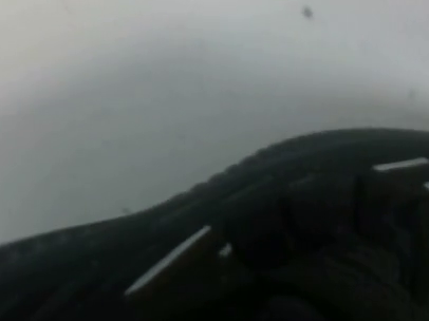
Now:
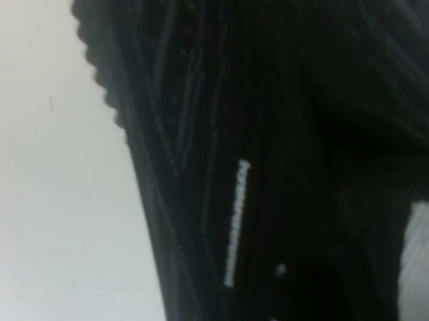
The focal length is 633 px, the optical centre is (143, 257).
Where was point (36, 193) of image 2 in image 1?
[3, 36]
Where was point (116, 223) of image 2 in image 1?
[135, 49]
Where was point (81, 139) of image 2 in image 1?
out of view
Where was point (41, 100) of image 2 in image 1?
out of view
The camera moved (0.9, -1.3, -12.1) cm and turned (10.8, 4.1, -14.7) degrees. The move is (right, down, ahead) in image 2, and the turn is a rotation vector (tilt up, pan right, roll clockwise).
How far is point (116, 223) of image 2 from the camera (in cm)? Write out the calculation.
Match in image 1: (135, 49)
Lens distortion: small
Without the rotation = (135, 49) rotated by (-10.8, -4.1, 14.7) degrees = (127, 172)
Parallax in y = 172 - 223 = -51 px
Pixels from centre = 172 - 257 = -85 px
Depth = (focal length * move down - pixels from centre * move ahead) / parallax = (633 * (-1.3) - (-85) * (-12.1)) / (-51) = (-822.9 - 1028.5) / (-51) = -1851.4 / (-51) = 36.3 cm
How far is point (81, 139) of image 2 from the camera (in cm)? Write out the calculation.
Match in image 1: out of view, so can't triangulate
Depth by eye ≈ 38.2 cm
